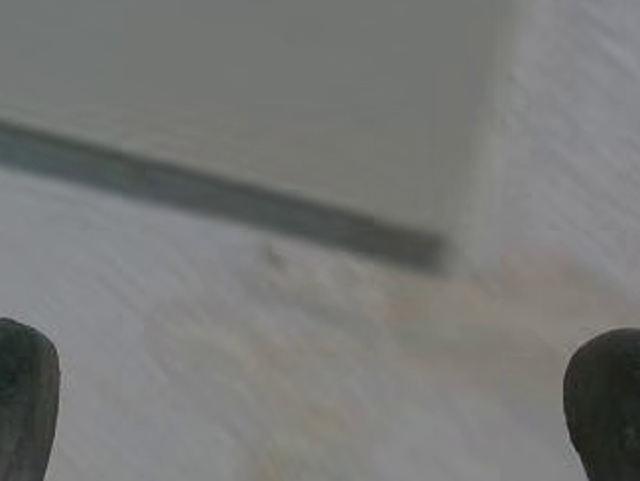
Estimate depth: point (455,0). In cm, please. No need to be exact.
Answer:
Maybe 13 cm.
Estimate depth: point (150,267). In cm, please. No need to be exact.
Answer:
17 cm.
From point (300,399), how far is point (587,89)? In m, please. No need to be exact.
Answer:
Best guess: 0.08 m.
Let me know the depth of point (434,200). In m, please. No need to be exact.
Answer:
Roughly 0.15 m from the viewpoint.
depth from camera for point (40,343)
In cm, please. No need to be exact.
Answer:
Point (40,343) sits about 9 cm away.
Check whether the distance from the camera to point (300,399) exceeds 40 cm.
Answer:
no
